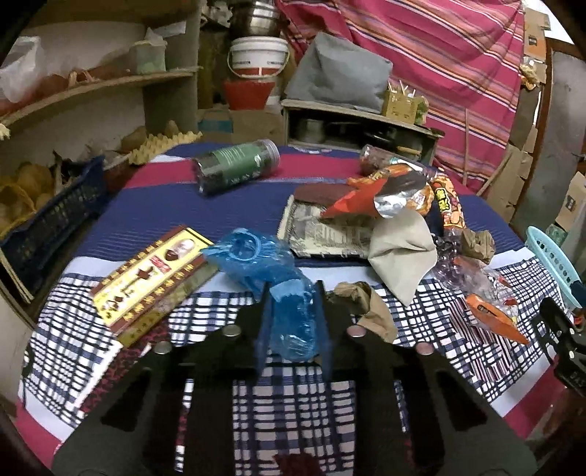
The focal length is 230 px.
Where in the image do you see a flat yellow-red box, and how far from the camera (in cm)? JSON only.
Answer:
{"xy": [150, 278], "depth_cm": 15.3}

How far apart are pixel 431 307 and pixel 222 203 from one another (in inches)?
10.57

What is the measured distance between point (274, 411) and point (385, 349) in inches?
3.60

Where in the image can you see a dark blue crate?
[48,227]

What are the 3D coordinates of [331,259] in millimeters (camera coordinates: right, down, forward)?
(37, 26, 218)

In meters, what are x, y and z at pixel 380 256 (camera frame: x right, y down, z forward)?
(0.077, 0.020, 0.189)

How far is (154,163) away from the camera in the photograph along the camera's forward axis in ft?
1.168

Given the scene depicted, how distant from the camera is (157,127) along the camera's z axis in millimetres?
762

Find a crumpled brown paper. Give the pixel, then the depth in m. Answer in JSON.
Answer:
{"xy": [370, 308], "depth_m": 0.123}

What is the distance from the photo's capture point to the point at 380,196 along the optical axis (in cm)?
16.6

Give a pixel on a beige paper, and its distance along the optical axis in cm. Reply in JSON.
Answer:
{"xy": [399, 249], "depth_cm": 19.2}

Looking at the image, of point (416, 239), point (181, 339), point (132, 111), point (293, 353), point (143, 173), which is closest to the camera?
point (293, 353)

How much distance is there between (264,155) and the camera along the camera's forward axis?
322mm

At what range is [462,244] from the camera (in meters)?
0.214

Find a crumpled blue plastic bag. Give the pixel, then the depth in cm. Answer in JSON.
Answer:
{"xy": [253, 256], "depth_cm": 15.2}

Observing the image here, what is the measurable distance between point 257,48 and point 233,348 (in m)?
1.168

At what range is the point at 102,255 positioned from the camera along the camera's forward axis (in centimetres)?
18.2

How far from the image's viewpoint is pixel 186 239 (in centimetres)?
19.3

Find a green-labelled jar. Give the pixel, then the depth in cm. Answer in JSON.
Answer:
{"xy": [236, 165], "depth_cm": 29.5}

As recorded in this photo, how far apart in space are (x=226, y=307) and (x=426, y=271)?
187mm

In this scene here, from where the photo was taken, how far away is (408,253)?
0.635ft

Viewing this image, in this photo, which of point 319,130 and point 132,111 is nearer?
point 132,111

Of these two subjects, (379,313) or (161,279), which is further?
(161,279)
